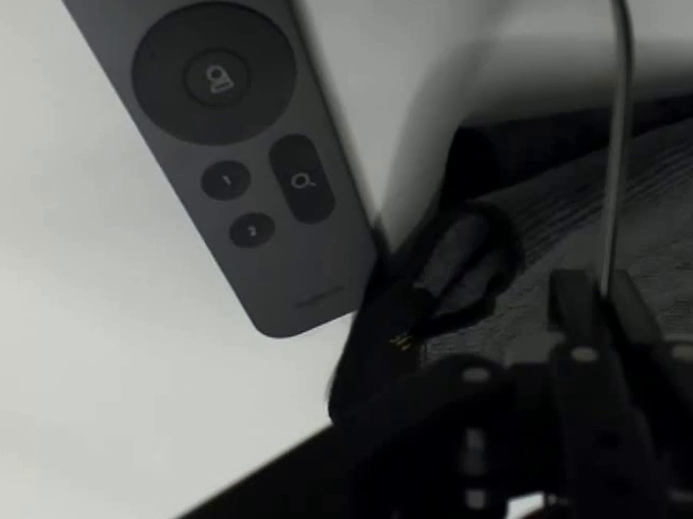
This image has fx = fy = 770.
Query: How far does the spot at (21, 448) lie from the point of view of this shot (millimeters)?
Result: roughly 273 mm
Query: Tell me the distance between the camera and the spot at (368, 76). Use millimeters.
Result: roughly 213 mm
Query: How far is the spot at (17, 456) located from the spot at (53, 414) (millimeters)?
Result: roughly 23 mm
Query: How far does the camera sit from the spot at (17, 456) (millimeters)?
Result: roughly 276 mm
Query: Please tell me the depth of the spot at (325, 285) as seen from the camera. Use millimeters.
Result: roughly 252 mm
